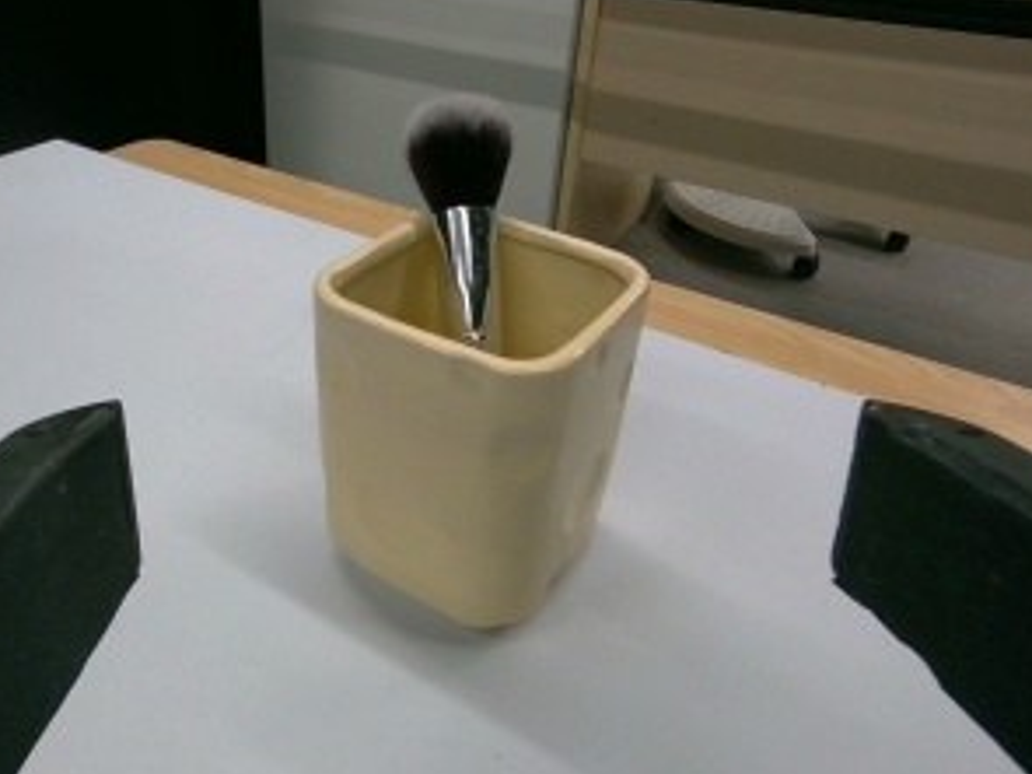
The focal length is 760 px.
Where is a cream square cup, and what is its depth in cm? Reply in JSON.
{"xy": [467, 436], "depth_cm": 20.0}
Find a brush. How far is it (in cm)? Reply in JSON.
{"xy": [460, 131], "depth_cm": 23.5}
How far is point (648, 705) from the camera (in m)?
0.232
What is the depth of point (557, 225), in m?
1.547
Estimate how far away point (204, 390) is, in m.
0.358
